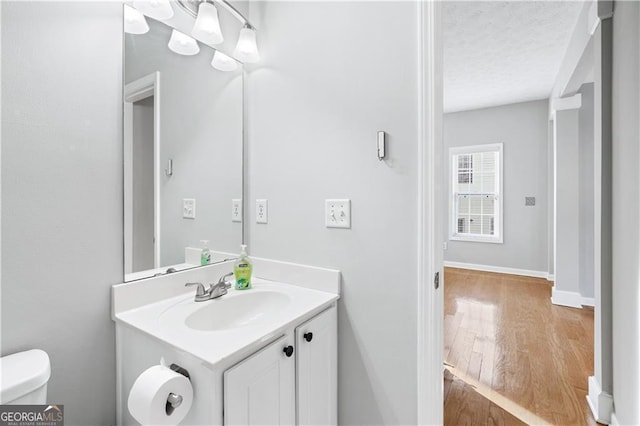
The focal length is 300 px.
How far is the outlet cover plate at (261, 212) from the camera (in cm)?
156.2
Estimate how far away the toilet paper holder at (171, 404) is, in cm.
76.7
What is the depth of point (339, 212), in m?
1.317
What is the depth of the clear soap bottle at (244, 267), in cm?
138.3
